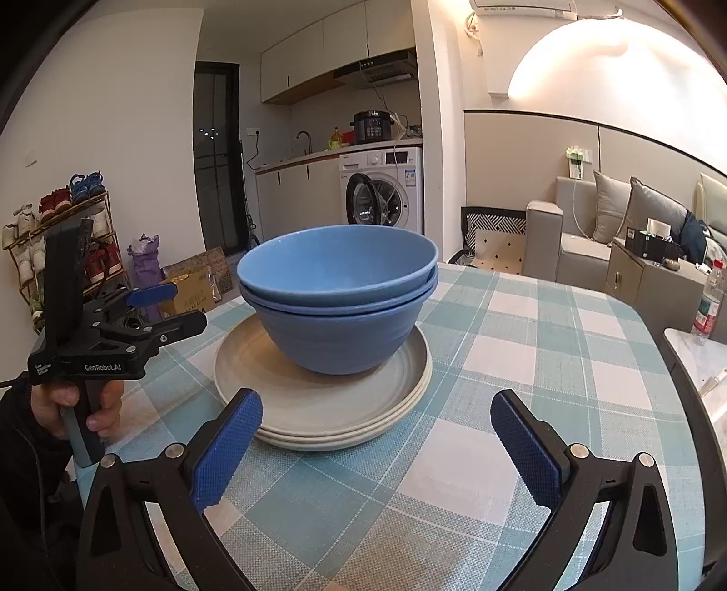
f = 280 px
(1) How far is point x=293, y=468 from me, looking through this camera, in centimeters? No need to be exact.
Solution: 17 cm
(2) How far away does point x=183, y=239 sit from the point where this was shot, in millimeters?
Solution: 1470 mm
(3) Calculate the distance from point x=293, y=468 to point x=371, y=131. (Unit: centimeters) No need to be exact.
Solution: 202 cm
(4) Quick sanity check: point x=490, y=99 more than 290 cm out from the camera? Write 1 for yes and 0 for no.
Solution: 0
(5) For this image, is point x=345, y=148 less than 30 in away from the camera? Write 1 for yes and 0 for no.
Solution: 0
